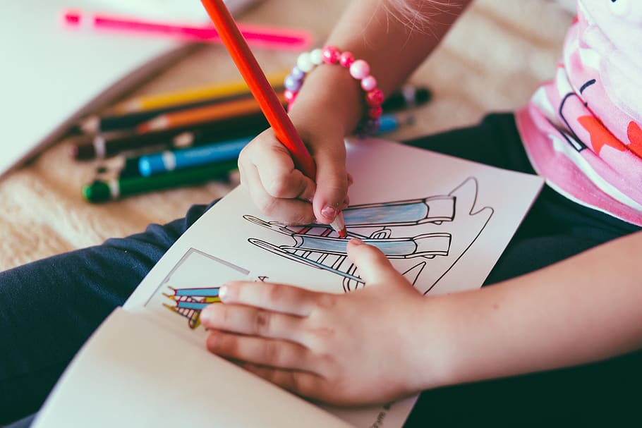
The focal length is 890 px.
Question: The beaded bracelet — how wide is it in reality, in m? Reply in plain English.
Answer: The breadth of the beaded bracelet is about 0.046 m.

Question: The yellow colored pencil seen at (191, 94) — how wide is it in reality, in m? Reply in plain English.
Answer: The breadth of the yellow colored pencil seen at (191, 94) is about 0.008 m.

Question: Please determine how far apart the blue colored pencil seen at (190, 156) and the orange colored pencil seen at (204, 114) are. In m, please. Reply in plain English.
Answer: distance from the blue colored pencil seen at (190, 156) to the orange colored pencil seen at (204, 114) is roughly 0.037 m

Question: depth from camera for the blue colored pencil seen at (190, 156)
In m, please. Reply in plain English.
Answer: The blue colored pencil seen at (190, 156) lies at roughly 0.506 m from the camera.

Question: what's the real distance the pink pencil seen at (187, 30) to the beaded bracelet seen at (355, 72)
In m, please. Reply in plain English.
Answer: A straight line from the pink pencil seen at (187, 30) to the beaded bracelet seen at (355, 72) would be 0.180 m long.

